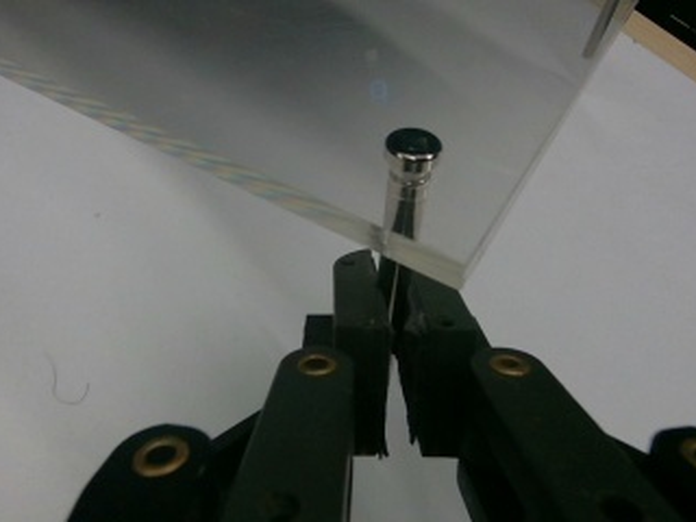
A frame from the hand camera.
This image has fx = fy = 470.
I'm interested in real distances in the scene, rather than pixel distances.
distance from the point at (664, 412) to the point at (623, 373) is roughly 16 mm
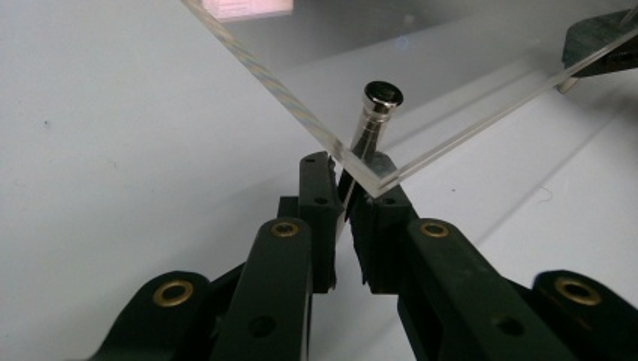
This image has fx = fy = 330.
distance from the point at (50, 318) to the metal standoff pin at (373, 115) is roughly 100 mm
